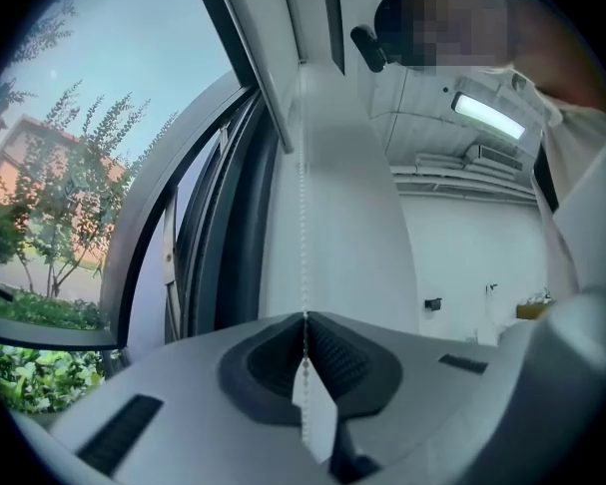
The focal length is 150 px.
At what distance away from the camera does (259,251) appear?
22.2 cm

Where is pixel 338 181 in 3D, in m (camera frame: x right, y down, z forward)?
(0.064, -0.110, 0.253)

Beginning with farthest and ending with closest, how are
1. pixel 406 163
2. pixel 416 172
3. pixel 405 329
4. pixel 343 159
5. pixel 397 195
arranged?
pixel 406 163, pixel 416 172, pixel 343 159, pixel 397 195, pixel 405 329

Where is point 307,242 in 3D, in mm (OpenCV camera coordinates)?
(8, -1, 229)

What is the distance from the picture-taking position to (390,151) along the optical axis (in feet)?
5.141

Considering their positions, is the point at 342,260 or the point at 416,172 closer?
the point at 342,260

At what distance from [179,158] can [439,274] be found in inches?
94.85

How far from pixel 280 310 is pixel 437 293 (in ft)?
7.025

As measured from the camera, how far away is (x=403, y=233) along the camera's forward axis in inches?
8.06

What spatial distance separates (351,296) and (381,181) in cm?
20.2

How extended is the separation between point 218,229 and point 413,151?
2.323 meters

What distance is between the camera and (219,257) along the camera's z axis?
0.181 m

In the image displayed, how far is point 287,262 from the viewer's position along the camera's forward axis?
225 millimetres

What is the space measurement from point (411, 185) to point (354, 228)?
7.301 feet

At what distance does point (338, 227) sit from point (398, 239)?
0.307 feet

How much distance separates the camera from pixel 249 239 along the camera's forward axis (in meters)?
0.209

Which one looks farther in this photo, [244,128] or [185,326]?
[244,128]

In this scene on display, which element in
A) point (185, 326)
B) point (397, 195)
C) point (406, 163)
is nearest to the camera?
point (185, 326)

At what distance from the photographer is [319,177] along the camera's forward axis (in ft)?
0.863

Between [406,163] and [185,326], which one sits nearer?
[185,326]

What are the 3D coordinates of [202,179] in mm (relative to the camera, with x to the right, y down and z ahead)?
(-212, -133, 268)

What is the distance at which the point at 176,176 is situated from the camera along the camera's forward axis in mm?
236

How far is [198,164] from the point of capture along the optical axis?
0.276 meters
